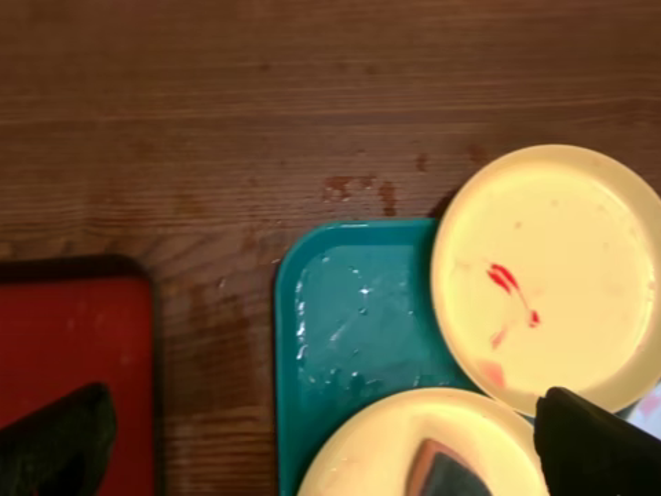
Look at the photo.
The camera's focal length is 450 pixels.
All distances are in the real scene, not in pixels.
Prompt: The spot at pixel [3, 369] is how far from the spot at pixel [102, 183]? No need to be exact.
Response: 137 millimeters

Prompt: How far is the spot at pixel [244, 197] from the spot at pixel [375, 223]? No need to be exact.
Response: 96 millimeters

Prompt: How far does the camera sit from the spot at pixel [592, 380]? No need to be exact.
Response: 311 millimeters

